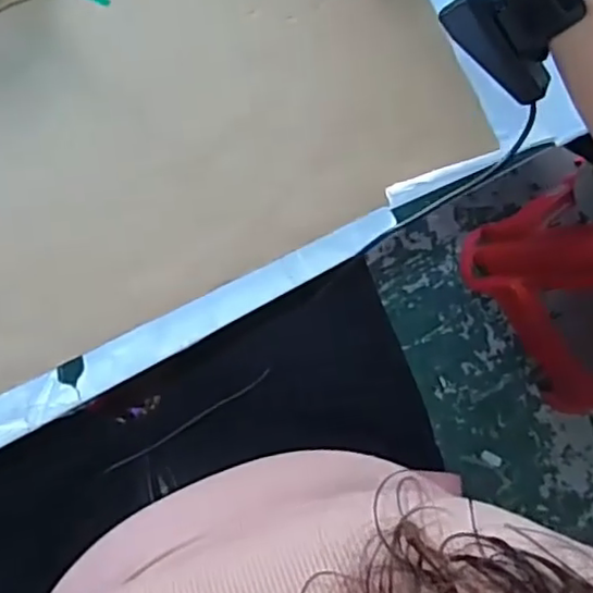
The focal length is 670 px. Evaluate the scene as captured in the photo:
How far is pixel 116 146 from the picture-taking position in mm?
409

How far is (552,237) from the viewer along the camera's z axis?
1075 mm

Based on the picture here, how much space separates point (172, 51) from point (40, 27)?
0.08 m

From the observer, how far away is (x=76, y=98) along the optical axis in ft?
1.30

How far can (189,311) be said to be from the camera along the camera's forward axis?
0.41 metres

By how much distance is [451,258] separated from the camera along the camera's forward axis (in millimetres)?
1212

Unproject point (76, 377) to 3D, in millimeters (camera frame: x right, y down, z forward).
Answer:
(-131, 45, 395)

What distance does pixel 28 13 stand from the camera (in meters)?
0.37

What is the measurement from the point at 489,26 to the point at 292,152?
0.14 meters

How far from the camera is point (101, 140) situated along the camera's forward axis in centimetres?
40.7

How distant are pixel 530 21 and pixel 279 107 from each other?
15.5cm

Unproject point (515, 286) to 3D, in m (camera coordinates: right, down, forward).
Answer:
(0.358, -0.025, 1.138)

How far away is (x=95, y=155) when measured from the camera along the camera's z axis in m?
0.41

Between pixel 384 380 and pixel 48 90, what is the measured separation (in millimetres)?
355

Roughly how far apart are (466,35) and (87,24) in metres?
0.22

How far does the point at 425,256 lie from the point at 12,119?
90.8 cm

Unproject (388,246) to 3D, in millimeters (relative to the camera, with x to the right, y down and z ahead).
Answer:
(160, -96, 1191)

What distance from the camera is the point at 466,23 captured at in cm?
36.2
